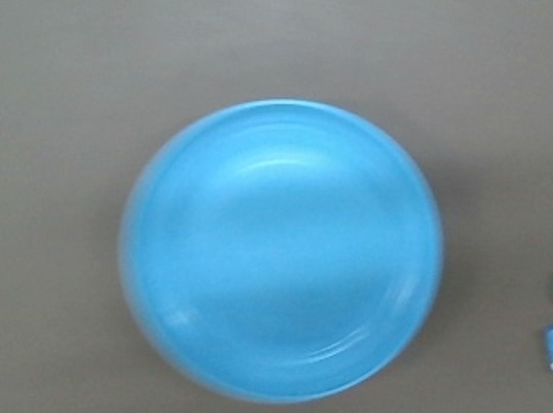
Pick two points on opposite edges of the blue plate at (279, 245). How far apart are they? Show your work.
True span ≈ 19.7 cm
Edges: (280, 101), (280, 402)
Span in the image = 402 − 101 = 301 px
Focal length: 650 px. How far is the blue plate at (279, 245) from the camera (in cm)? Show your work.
Distance from the camera = focal length × true span / span in the image = 650 × 19.7 / 301 = 42.5 cm
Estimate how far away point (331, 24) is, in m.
0.413
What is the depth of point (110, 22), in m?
0.408
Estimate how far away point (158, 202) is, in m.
0.412
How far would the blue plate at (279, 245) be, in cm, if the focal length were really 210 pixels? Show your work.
Distance from the camera = focal length × true span / span in the image = 210 × 19.7 / 301 = 13.7 cm
